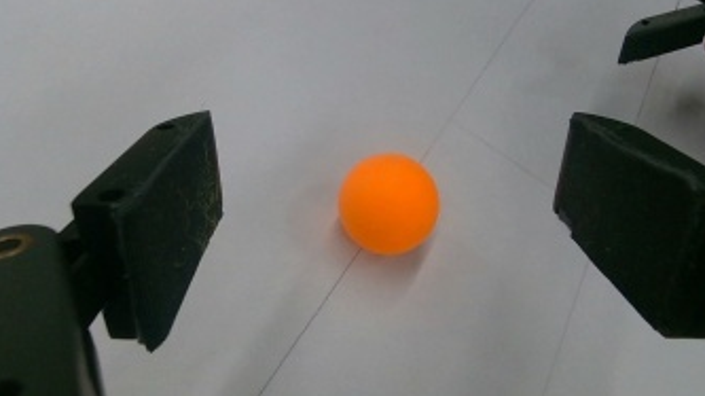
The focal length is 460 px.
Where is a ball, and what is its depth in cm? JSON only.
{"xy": [388, 204], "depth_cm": 16.7}
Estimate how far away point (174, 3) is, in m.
0.240
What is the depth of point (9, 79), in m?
0.197
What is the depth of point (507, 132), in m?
0.247
